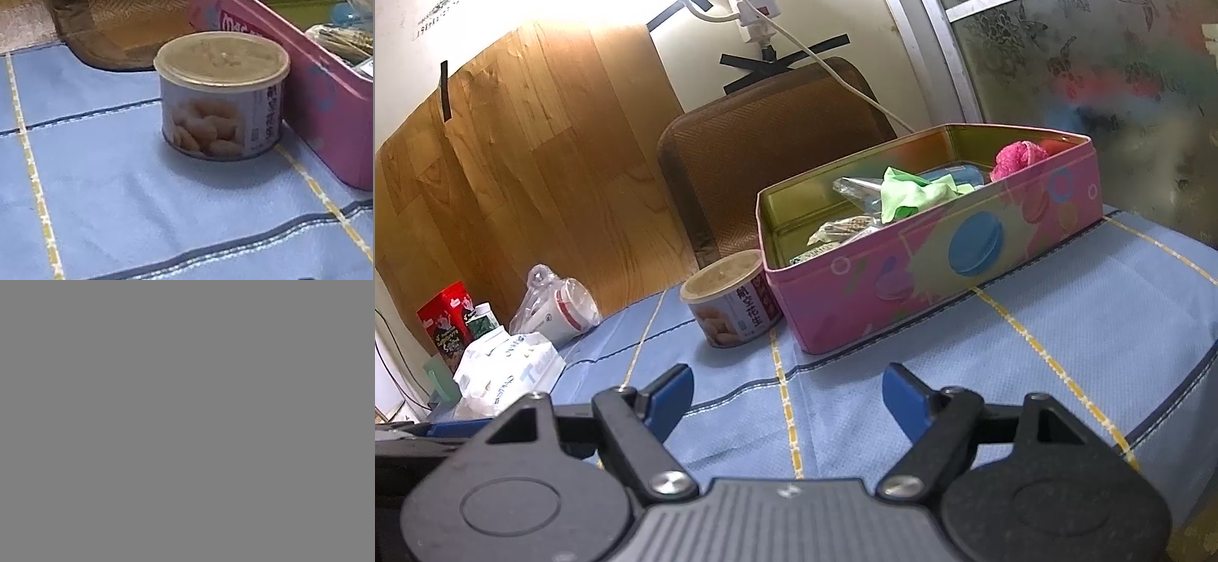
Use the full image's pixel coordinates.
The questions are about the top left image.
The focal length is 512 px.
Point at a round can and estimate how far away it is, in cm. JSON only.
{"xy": [221, 96], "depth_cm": 27.6}
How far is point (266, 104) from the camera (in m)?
0.285
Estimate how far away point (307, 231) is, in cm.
25.1
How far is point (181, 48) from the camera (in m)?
0.315
